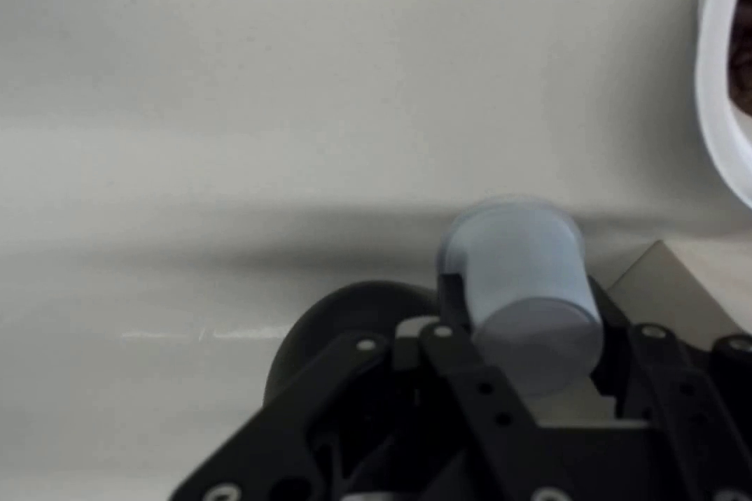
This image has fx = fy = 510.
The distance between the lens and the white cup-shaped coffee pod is 14.8 centimeters.
